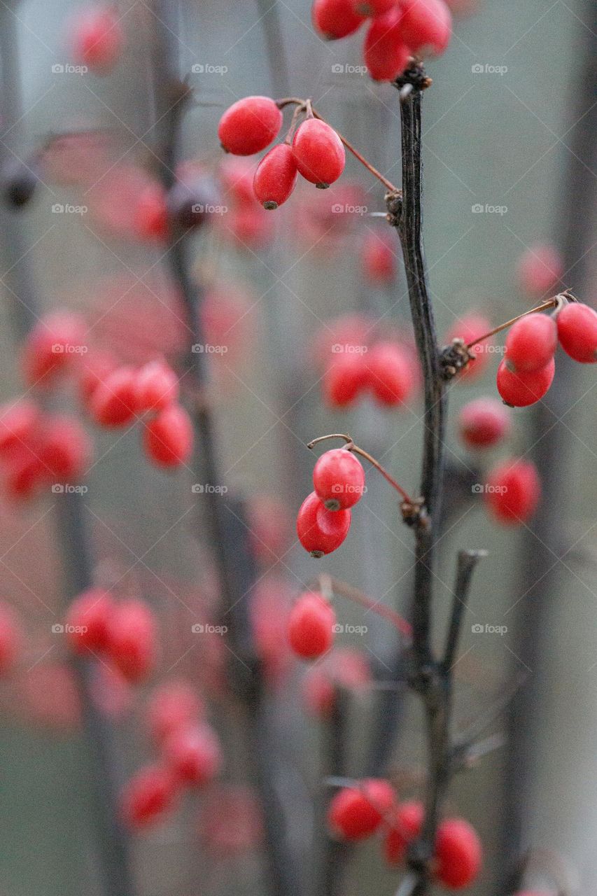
Find the distance between the red berry located at (131, 640) and the camera.
7.1 in
To grasp the red berry located at (131, 640), what opening width is needed?
0.3 in
Let me know the depth of the cluster of red berries located at (404, 831).
6.2 in
